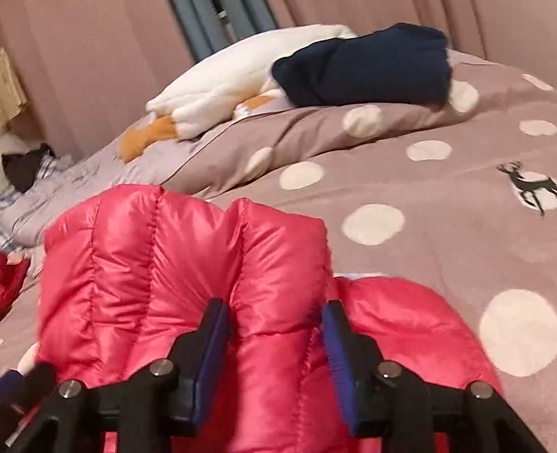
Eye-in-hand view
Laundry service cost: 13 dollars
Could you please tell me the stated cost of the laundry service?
The laundry service costs 13 dollars.
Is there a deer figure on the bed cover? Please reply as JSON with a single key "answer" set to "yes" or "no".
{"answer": "yes"}
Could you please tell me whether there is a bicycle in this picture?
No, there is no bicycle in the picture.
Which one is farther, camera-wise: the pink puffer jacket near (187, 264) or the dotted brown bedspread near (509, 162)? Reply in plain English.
the dotted brown bedspread
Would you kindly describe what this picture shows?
A gripper is at a shiny reddish-pink puffer garment on a bed with a brownish, white-dotted cover, with a dark navy folded item and a white, puffy item farther back.
